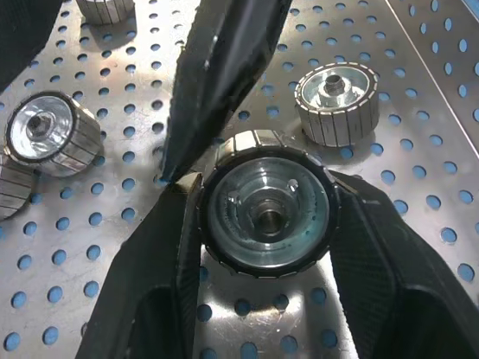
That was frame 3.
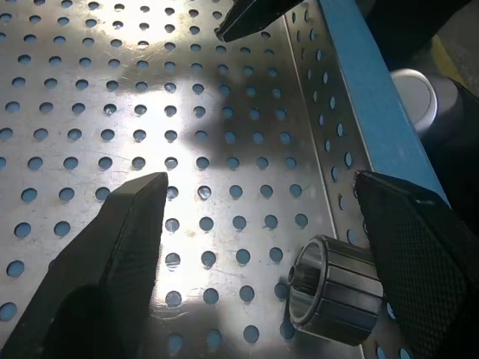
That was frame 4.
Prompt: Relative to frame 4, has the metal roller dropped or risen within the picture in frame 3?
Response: risen

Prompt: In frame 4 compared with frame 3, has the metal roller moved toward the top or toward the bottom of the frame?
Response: toward the bottom

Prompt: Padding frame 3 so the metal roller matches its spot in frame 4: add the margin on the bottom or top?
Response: top

